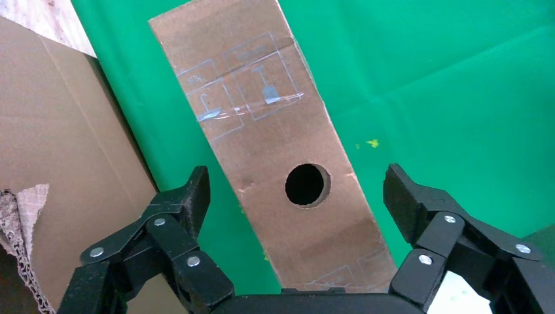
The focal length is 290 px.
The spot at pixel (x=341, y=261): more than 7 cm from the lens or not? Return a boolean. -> true
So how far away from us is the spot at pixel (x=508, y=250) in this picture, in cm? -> roughly 9.2 cm
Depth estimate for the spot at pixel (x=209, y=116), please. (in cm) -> roughly 13.3 cm
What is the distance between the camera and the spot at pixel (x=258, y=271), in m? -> roughly 0.378 m
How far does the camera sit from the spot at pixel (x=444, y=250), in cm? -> roughly 9.0 cm
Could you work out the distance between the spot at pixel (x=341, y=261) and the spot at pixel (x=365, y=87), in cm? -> roughly 26.3 cm
